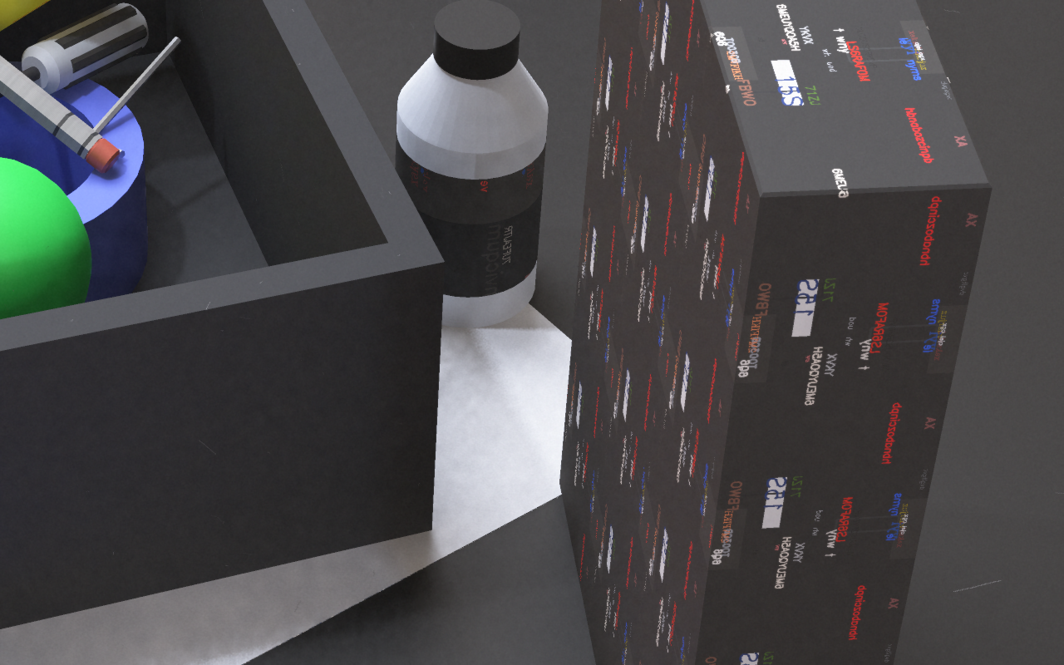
The hex key at (136, 86) is how far from the screwdriver at (86, 47)?
Answer:
26 millimetres
The bottle at (476, 160) is how far from point (430, 125)?
Answer:
20 millimetres
Point (323, 417) is how far from point (101, 288)?
Answer:
148 millimetres
Point (492, 293) is how far from point (392, 147)?
Answer:
112 millimetres
Point (357, 466) is how far from point (61, 184)?
Answer:
214 millimetres
